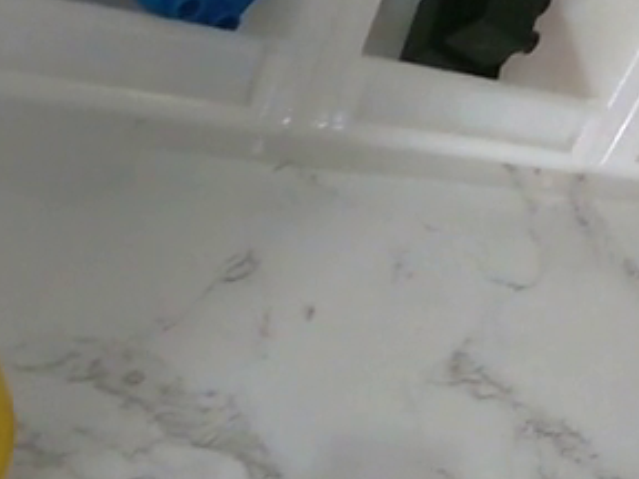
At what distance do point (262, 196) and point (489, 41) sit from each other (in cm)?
8.9

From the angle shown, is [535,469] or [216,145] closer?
[216,145]

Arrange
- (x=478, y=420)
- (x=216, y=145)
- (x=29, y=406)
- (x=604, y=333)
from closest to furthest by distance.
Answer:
1. (x=29, y=406)
2. (x=216, y=145)
3. (x=478, y=420)
4. (x=604, y=333)

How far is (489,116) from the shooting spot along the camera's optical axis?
27.8cm

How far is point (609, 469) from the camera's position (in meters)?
0.326

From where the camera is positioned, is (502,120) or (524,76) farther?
(524,76)

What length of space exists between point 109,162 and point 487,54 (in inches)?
4.94

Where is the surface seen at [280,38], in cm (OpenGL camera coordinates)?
(-1.1, 5.6, -23.9)

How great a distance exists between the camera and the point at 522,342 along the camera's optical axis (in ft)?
1.048

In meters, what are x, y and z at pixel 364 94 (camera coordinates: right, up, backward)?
(0.014, 0.044, -0.259)

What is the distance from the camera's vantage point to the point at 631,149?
0.306 metres

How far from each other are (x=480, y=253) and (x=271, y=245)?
8.2 cm

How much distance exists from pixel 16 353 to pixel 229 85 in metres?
0.090

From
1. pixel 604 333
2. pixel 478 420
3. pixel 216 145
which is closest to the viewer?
pixel 216 145

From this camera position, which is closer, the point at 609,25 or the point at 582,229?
the point at 609,25

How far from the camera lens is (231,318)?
0.273 meters

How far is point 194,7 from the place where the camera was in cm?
23.8

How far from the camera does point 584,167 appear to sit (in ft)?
0.996

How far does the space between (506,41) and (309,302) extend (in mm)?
106

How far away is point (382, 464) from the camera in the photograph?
286mm

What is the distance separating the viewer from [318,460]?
0.277 meters

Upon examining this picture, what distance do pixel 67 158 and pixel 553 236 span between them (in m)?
0.182

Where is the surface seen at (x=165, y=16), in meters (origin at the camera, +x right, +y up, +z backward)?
(-0.041, 0.060, -0.234)
